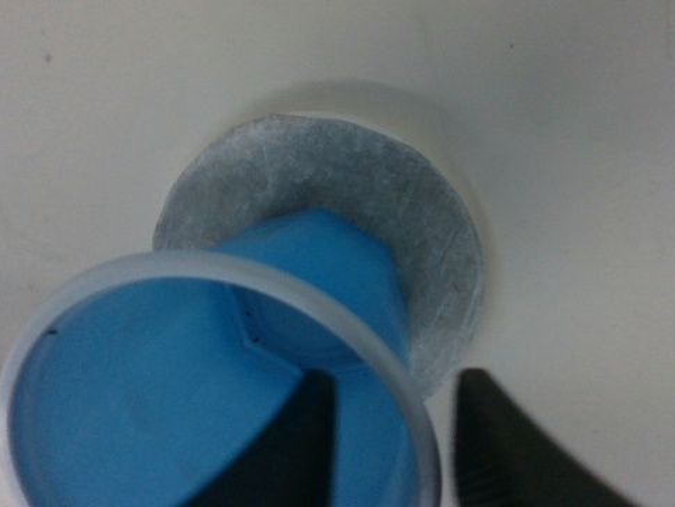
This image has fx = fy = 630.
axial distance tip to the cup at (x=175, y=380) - 41 mm.
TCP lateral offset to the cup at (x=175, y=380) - Left: 52 mm.
